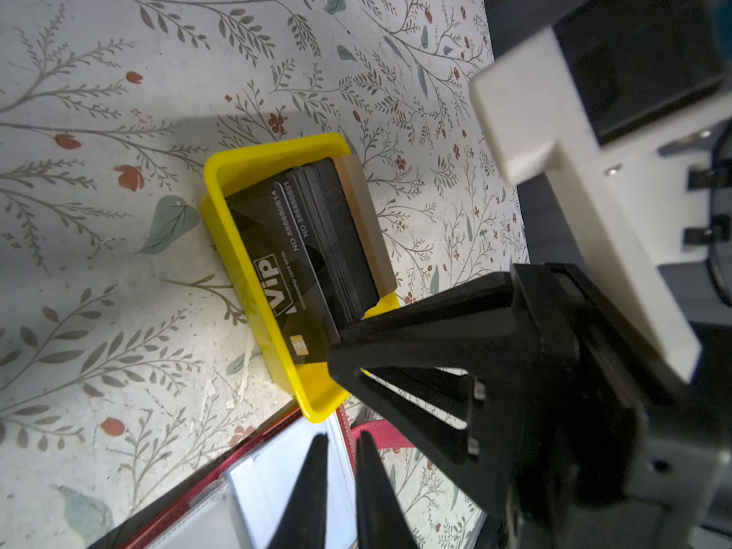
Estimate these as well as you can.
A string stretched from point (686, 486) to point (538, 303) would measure 0.050m.
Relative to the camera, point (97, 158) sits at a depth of 0.128m.
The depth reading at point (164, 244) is 0.144m.
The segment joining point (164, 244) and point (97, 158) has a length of 0.044m.
